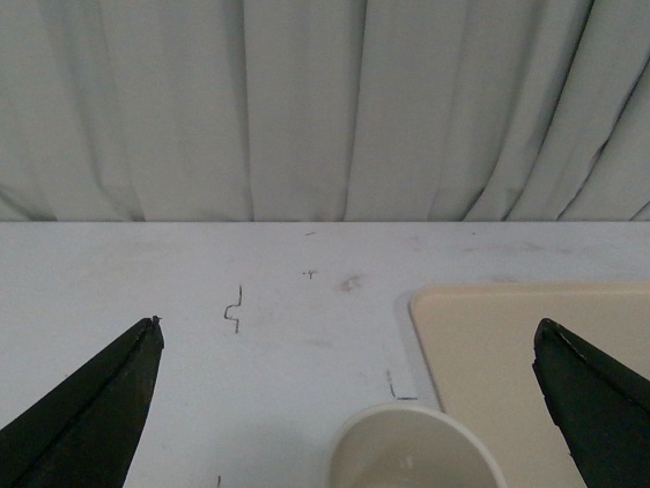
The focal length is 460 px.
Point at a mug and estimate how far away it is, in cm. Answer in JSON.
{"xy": [413, 449], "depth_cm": 28.4}
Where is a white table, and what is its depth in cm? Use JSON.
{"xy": [67, 281], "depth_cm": 50.8}
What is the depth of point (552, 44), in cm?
46.6
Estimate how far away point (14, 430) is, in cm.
6.6
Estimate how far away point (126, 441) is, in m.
0.085
